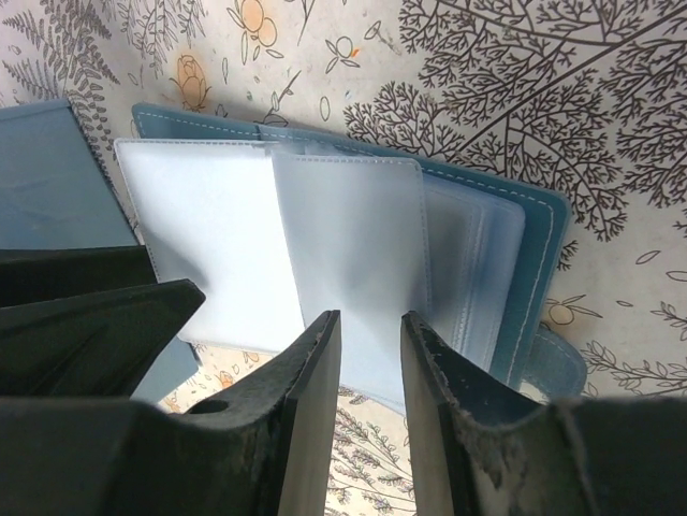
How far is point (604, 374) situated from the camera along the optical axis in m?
0.126

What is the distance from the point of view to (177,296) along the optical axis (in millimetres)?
177

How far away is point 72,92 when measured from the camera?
9.45 inches

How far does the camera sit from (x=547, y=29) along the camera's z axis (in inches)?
3.89

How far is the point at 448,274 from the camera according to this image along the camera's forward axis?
134 millimetres

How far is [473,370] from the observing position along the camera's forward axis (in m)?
0.092

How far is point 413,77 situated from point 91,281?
0.491 ft

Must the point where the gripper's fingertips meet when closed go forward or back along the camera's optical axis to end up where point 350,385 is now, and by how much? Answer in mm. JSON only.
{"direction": "forward", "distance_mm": 41}

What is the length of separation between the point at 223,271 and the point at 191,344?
4.73 inches

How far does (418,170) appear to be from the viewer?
126 mm

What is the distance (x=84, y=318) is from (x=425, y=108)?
12.7 cm

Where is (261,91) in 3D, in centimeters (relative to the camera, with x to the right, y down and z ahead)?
(-2.8, -5.6, 16.0)

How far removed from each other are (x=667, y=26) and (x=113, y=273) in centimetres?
19.9

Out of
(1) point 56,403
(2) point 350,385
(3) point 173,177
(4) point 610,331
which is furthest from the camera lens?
(2) point 350,385

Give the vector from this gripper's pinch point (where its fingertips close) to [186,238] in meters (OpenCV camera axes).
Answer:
(-0.068, -0.027, 0.029)

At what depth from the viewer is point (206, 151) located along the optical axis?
15.6cm

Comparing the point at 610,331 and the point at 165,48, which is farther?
the point at 165,48

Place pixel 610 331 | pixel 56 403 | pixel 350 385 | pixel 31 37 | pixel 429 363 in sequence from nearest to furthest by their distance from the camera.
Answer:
pixel 56 403, pixel 429 363, pixel 610 331, pixel 350 385, pixel 31 37

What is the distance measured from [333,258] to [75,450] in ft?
0.418

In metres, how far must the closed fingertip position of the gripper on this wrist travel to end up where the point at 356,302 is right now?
0.014

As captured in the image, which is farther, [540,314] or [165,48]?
[165,48]

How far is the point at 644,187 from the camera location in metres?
0.100

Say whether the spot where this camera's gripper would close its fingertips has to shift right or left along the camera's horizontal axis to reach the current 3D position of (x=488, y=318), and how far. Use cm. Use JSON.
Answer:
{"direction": "right", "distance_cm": 3.4}

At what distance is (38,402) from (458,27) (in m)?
0.112

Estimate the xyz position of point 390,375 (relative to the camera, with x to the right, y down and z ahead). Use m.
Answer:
(0.018, 0.044, 0.173)

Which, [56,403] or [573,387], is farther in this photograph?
[573,387]

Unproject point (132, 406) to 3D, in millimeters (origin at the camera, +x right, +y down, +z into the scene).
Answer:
(-15, 11, 34)
